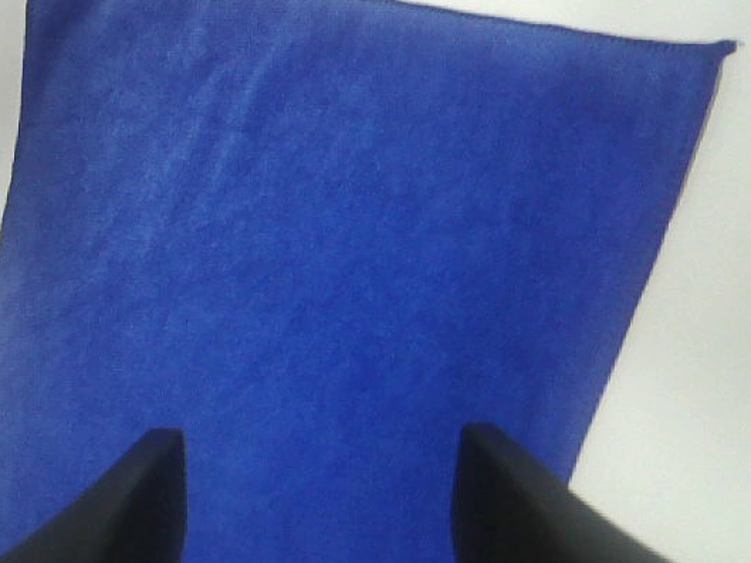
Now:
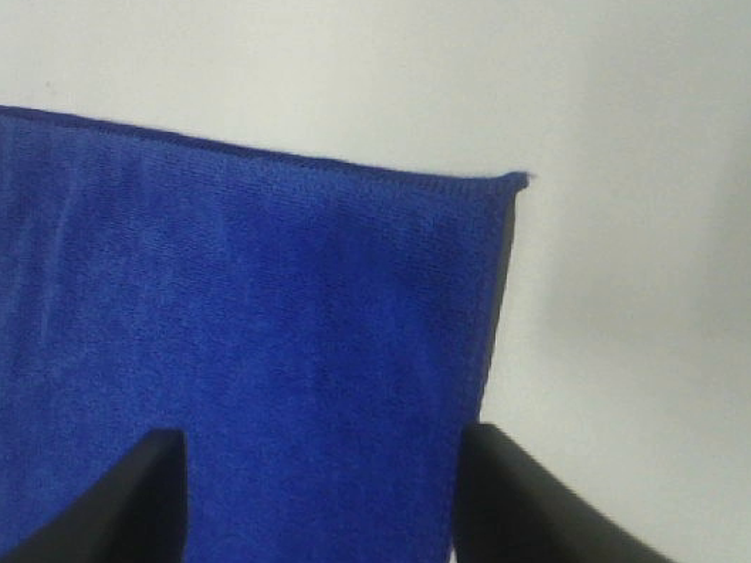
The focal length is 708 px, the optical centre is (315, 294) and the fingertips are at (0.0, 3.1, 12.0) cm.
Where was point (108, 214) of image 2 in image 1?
[310, 69]
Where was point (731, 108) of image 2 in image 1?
out of view
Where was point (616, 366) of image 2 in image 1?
out of view
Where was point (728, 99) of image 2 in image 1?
out of view
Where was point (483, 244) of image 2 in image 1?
[698, 94]
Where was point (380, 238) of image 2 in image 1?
[606, 85]
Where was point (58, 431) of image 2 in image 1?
[217, 269]
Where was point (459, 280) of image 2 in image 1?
[672, 122]
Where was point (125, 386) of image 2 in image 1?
[303, 225]
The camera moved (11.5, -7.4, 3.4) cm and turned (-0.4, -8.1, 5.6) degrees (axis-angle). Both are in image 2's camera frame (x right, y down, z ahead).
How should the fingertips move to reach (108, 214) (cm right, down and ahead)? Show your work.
In image 1: (310, 69)
Lens distortion: small
Corrected for the turn = (310, 69) rotated by (0.4, 8.1, -5.6) degrees = (388, 59)
Shift in x = 388 − 108 = 280 px
Pixels from centre = 388 − 315 = 73 px
Depth = (focal length × move right − pixels from centre × move ahead) ÷ shift = (708 × 11.5 − 73 × 3.4) ÷ 280 = (8142 − 248.2) ÷ 280 = 7893.8 ÷ 280 = 28.2 cm
Right of the camera = (x − centre x) × depth ÷ focal length = (108 − 315) × 28.2 ÷ 708 = -8.2 cm
Down from the camera = (y − centre y) × depth ÷ focal length = (214 − 294) × 28.2 ÷ 708 = -3.2 cm
From the fingertips = (right, down, depth) − fingertips = (-8.2, -3.2, 28.2) − (0.0, 3.1, 12.0) = (-8.2, -6.3, 16.2) cm
Is that point where the fingertips would close? no
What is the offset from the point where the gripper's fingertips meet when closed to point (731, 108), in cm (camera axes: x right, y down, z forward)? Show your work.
In image 1: out of view, so can't triangulate
Estimated depth ≈ 16.5 cm
Right of the camera = (x − centre x) × depth ÷ focal length = (731 − 315) × 16.5 ÷ 708 = 9.7 cm
Down from the camera = (y − centre y) × depth ÷ focal length = (108 − 294) × 16.5 ÷ 708 = -4.3 cm
From the fingertips = (right, down, depth) − fingertips = (9.7, -4.3, 16.5) − (0.0, 3.1, 12.0) = (9.7, -7.4, 4.5) cm
Is that point where the fingertips would close? no
